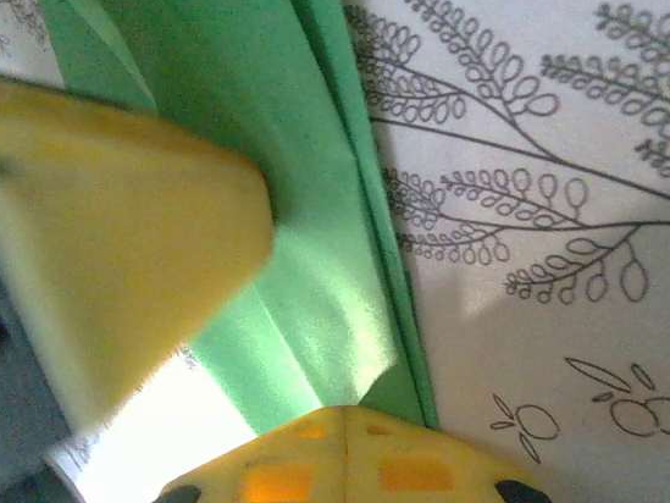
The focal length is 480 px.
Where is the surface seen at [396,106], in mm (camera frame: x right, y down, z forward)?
(8, -20, 64)

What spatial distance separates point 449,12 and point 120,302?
54 millimetres

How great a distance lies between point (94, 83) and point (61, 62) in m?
0.013

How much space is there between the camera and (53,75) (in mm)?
126

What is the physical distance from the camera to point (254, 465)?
0.228 feet

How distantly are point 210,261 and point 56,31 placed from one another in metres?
0.080

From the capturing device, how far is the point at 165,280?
6.6cm

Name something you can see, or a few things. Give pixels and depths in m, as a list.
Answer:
- folded paper (302,200): 0.078 m

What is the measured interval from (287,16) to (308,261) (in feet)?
0.125

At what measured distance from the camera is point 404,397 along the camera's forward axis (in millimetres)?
80

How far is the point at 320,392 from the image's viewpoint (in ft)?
0.306

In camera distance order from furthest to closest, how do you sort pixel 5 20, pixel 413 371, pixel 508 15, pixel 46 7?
pixel 5 20 → pixel 46 7 → pixel 413 371 → pixel 508 15

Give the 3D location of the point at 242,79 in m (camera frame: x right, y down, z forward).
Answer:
(-0.015, -0.028, 0.077)

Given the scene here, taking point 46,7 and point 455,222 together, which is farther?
point 46,7

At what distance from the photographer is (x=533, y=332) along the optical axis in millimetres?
63

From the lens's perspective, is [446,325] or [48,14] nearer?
[446,325]

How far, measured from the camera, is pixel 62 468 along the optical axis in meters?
0.296

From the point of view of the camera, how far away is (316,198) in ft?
0.248
